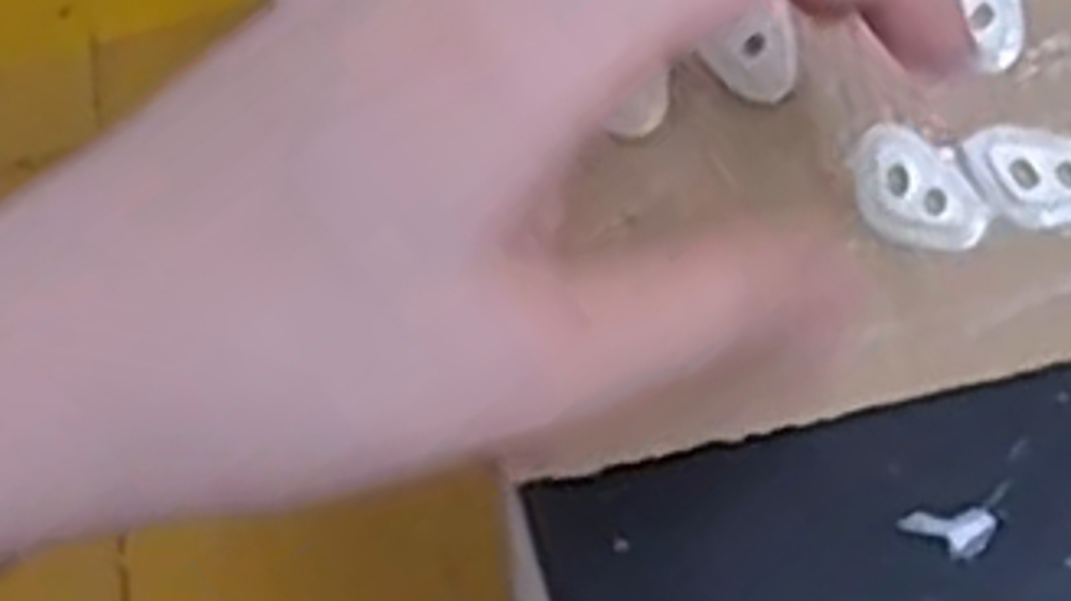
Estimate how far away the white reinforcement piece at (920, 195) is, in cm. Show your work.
Endpoints: (856, 204), (986, 204)
Physical size ~ 2.2 cm
Size in pixels = 986 - 856 = 130 px
Focal length ~ 1940 px
Distance from the camera = focal length * physical size / size in pixels = 1940 * 2.2 / 130 = 32.8 cm
